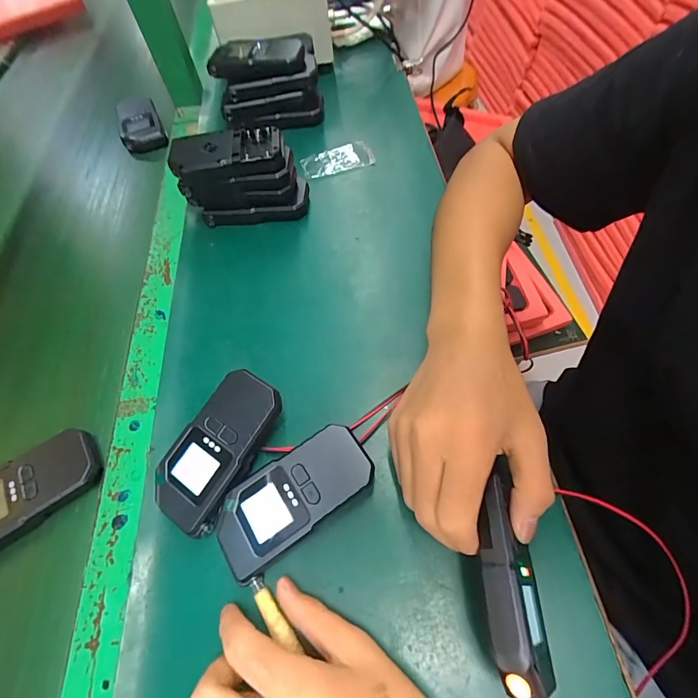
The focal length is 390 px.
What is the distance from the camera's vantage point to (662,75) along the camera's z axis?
0.232 meters

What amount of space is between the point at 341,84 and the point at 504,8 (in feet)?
4.300

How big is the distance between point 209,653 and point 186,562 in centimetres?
5.8

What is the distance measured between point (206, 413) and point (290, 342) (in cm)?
10.0

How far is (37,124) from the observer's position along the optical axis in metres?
0.685

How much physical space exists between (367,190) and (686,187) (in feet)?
0.997

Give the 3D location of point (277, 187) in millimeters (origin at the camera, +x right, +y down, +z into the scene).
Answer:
(-74, -169, 403)

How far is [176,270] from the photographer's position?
41.8cm

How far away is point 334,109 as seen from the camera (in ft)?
1.721

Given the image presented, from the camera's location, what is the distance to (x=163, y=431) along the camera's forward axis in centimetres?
32.5

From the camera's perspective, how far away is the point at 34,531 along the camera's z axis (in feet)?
0.998

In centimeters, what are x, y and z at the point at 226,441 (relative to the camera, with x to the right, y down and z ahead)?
(-9.2, 6.9, 29.0)

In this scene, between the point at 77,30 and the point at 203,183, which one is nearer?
the point at 203,183

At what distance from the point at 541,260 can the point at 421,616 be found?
0.553m

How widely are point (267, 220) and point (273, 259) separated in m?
0.060

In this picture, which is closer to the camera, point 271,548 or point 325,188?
point 271,548

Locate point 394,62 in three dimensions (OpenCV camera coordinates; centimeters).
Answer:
(6.9, -43.0, 57.8)

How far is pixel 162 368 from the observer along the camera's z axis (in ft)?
1.179

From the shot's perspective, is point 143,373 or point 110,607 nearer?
point 110,607

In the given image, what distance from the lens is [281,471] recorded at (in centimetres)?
28.0

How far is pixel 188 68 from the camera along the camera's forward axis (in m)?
0.525

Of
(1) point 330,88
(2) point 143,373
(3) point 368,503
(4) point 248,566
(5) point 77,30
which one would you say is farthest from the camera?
(5) point 77,30

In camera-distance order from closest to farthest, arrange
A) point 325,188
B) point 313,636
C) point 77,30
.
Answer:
point 313,636 → point 325,188 → point 77,30
